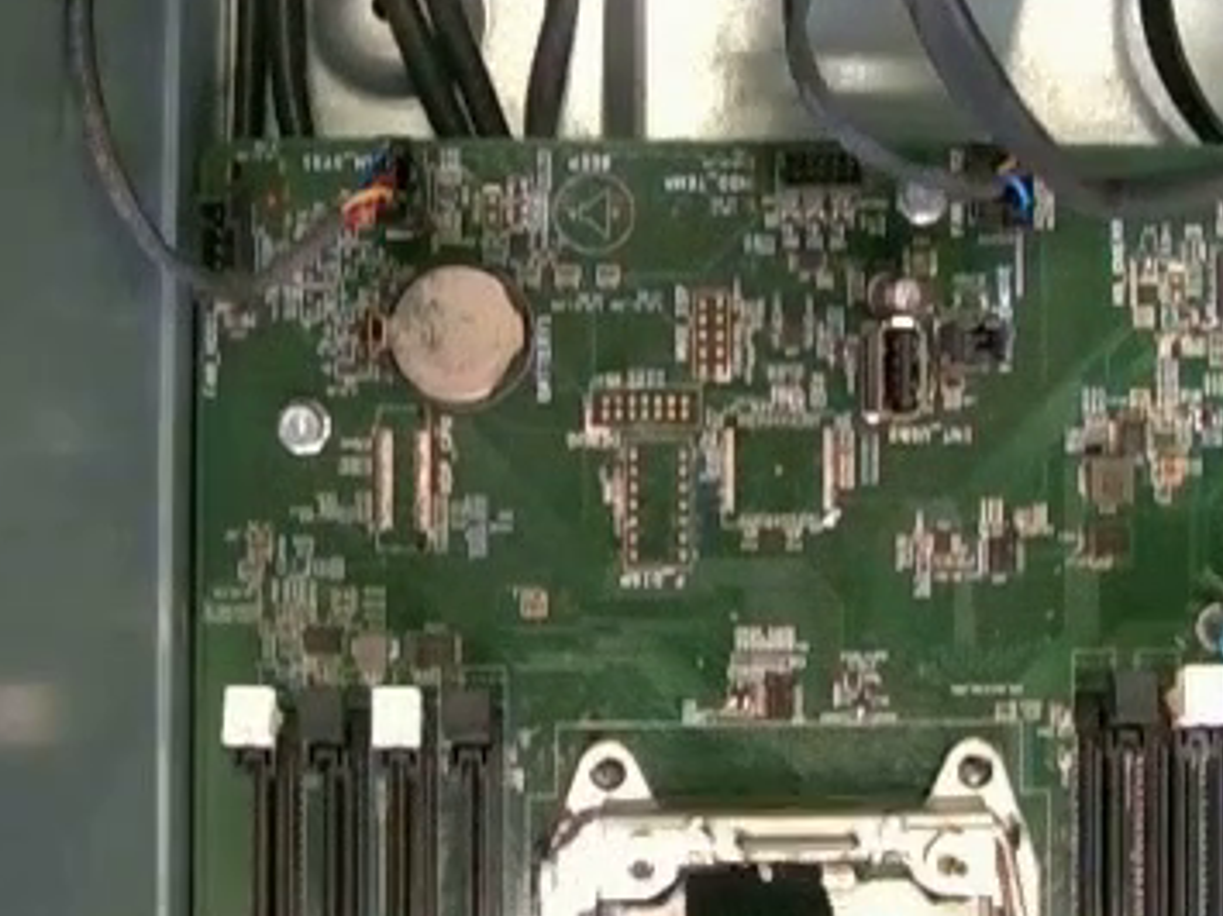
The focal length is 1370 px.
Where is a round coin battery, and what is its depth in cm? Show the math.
Position in the image: (453, 332)
Endpoints: (409, 285), (504, 380)
Apparent span = √((504 − 409)² + (380 − 285)²) = 134 px
True span ≈ 2.0 cm
Distance = focal length × true span / apparent span = 1370 × 2.0 / 134 = 20.4 cm
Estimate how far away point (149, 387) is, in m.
0.195
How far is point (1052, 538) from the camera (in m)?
0.211
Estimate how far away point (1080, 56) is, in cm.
22.6
